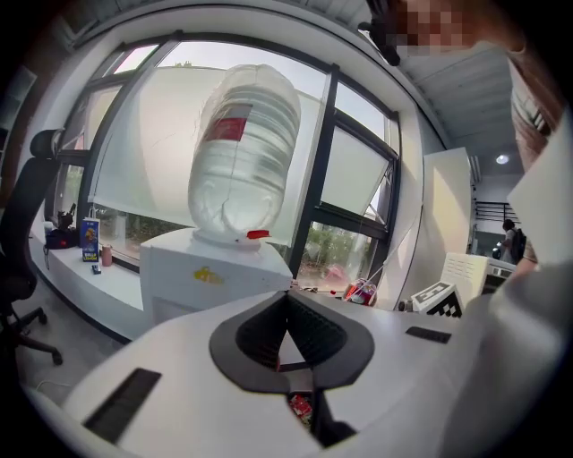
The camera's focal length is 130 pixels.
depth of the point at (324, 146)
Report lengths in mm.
823 mm
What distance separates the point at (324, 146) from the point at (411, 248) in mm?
1081 mm
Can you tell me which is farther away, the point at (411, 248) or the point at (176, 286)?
the point at (411, 248)
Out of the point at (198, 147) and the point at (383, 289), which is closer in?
the point at (198, 147)
